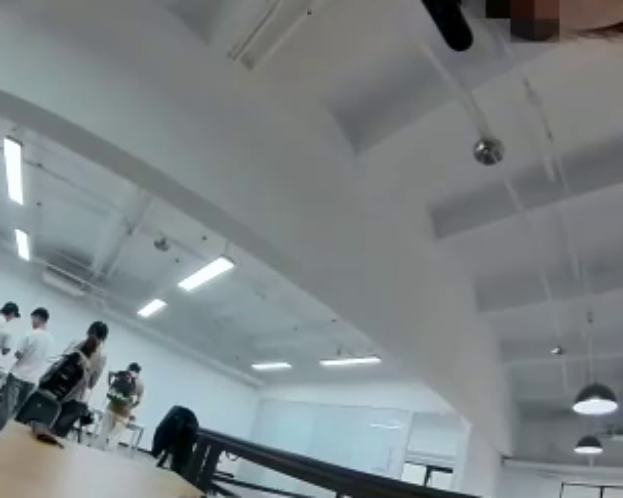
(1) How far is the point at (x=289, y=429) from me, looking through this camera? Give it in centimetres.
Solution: 494.7
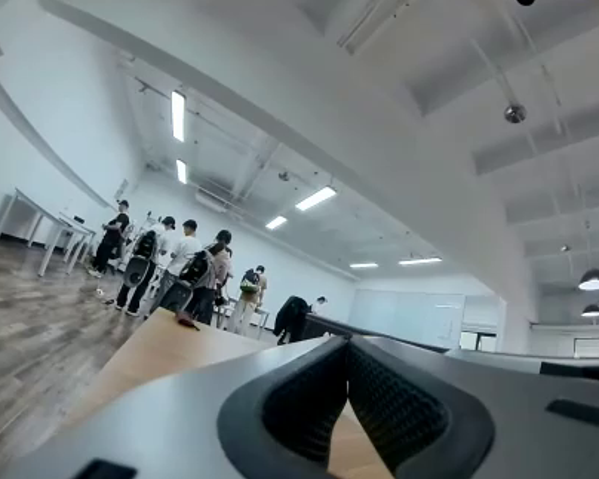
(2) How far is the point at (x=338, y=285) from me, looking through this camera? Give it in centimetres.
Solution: 589.0
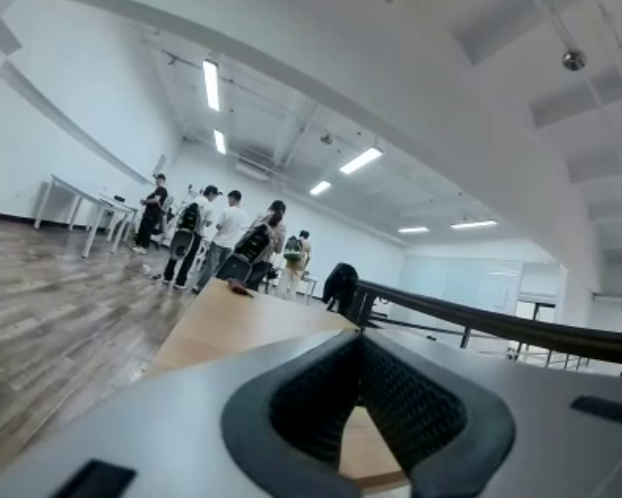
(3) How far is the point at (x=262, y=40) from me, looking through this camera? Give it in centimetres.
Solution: 131.1
